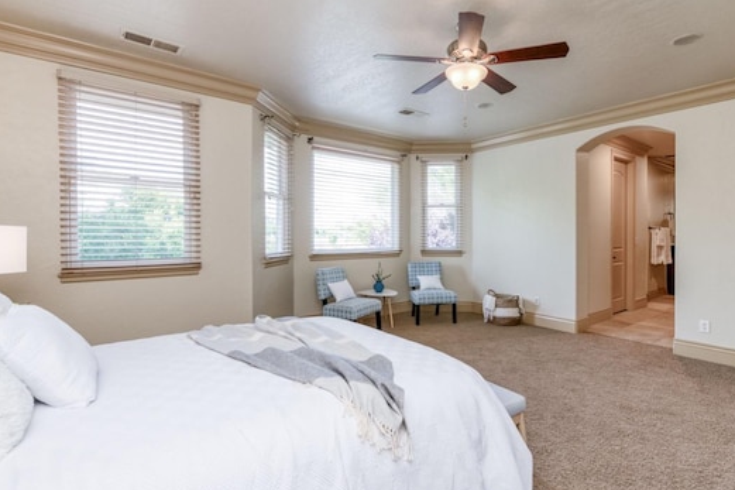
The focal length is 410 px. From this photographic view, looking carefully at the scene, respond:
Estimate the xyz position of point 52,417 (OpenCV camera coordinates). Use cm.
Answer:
(-96, 53, 130)

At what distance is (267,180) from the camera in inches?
181

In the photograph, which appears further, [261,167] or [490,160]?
[490,160]

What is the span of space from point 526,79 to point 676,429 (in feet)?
9.85

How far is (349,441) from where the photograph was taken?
1276mm

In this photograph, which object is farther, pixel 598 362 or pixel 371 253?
pixel 371 253

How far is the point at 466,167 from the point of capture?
20.7 feet

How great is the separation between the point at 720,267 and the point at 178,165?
511cm

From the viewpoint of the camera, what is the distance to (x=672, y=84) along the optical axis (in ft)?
12.4

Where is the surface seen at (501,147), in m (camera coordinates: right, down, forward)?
(1.93, -1.38, 5.85)

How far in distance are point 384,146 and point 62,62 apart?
12.2 ft

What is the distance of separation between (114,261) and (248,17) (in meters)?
2.14

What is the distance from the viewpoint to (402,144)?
622 centimetres

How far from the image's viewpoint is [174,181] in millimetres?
3702

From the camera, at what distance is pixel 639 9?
2583mm

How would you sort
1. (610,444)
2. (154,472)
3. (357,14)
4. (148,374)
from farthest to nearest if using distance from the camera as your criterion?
(357,14)
(610,444)
(148,374)
(154,472)

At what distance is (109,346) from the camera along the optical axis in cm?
217

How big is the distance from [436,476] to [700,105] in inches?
177

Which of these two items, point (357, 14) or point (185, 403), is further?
point (357, 14)

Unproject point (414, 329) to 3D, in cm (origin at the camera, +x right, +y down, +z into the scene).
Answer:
(61, 110, 524)

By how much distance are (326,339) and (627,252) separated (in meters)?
6.16

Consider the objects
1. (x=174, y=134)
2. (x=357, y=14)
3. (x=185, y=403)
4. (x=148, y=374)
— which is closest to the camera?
(x=185, y=403)

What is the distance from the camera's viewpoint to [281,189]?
4.92 meters
